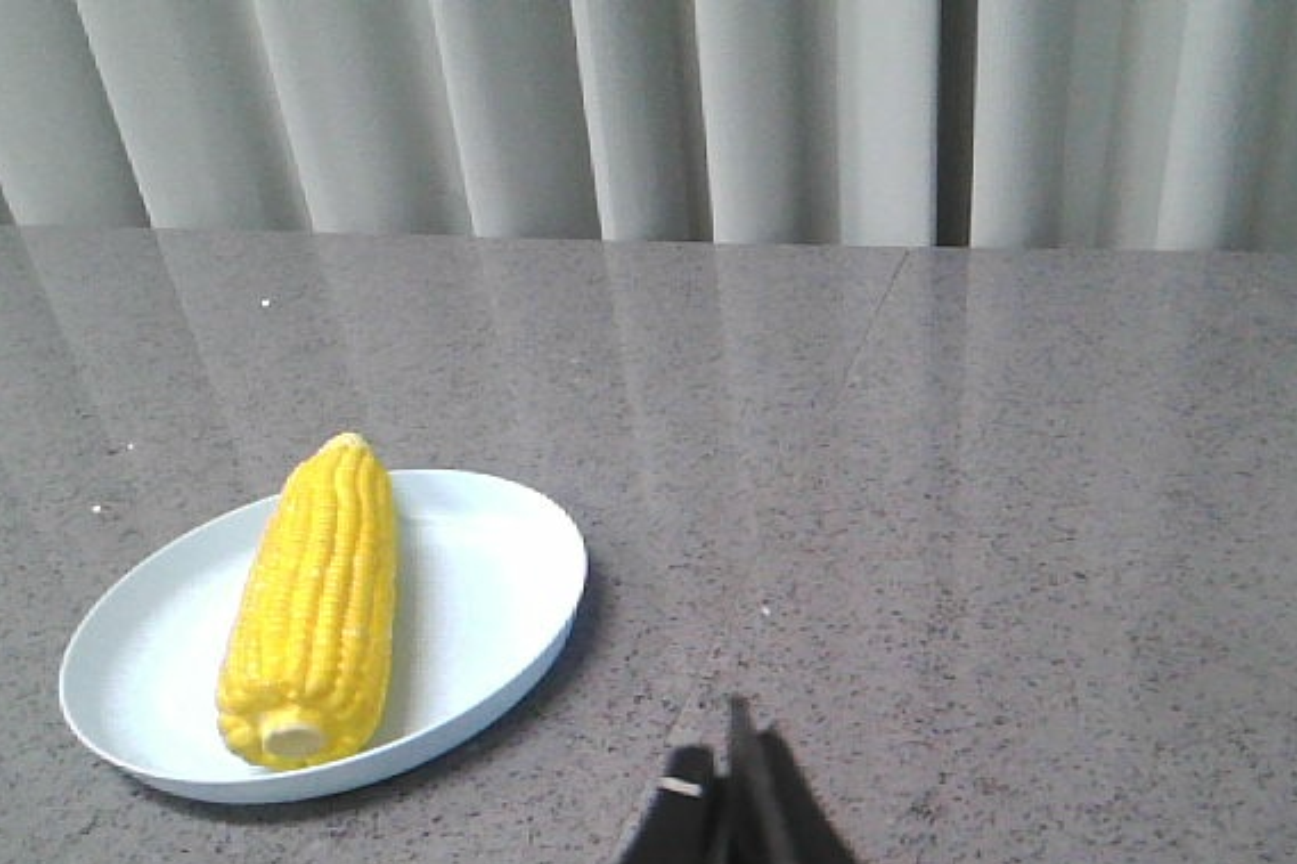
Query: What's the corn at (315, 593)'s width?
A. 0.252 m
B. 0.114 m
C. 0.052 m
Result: C
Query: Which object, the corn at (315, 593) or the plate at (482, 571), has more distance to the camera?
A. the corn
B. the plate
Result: B
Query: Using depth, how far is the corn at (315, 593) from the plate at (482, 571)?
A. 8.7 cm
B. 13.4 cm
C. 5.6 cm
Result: A
